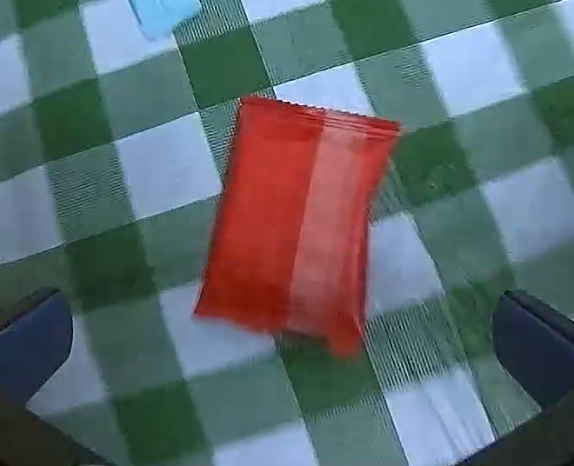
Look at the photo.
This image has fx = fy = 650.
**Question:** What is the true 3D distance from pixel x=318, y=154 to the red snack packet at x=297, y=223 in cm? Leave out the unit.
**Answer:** 2.5

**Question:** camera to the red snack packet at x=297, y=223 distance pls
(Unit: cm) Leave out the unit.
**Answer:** 21.5

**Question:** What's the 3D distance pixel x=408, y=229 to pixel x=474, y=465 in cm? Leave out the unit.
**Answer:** 15.7

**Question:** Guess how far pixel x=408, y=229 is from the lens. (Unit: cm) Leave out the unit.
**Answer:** 22.1

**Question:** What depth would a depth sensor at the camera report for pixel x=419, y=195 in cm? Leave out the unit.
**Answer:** 22.2

